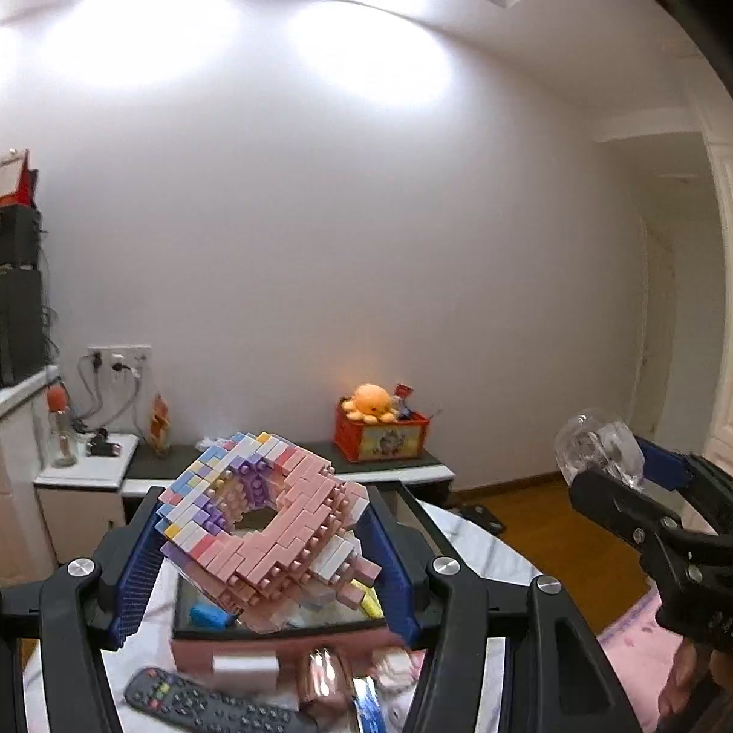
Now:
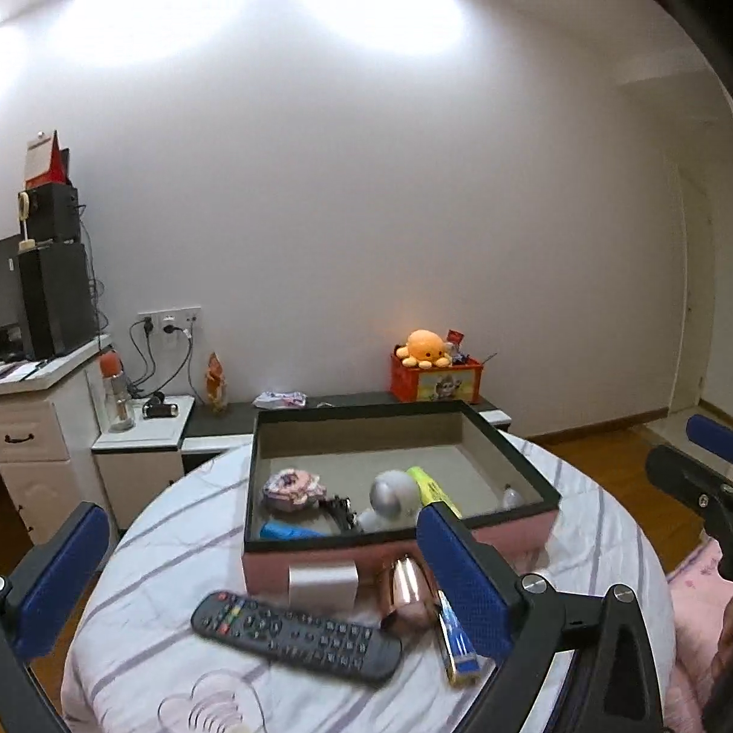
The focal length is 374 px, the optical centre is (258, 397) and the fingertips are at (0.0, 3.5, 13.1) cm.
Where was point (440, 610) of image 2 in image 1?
[356, 698]
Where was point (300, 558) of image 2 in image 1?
[225, 647]
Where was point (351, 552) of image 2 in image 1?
[272, 643]
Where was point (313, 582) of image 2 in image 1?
[236, 670]
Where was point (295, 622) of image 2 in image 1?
[219, 702]
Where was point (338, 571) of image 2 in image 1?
[260, 661]
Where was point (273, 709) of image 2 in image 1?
out of view
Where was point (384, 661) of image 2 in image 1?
out of view
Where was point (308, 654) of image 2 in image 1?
[231, 731]
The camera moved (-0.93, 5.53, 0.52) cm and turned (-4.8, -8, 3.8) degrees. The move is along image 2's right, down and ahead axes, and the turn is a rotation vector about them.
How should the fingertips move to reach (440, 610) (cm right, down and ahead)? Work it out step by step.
Same point in image 1: (356, 698)
Lens distortion: too large to triangulate
Depth by eye ≈ 20.8 cm
Right of the camera ≈ 12.8 cm
Down from the camera ≈ 15.0 cm
Offset = (right, down, depth) − fingertips = (12.8, 15.0, 20.8) − (0.0, 3.5, 13.1) = (12.8, 11.5, 7.7) cm
Between the fingers? no
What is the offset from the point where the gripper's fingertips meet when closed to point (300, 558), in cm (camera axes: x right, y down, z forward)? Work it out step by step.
Same point in image 1: (225, 647)
Lens distortion: too large to triangulate
Depth by eye ≈ 25.2 cm
Right of the camera ≈ 3.1 cm
Down from the camera ≈ 11.7 cm
Offset = (right, down, depth) − fingertips = (3.1, 11.7, 25.2) − (0.0, 3.5, 13.1) = (3.1, 8.2, 12.1) cm
Between the fingers? no
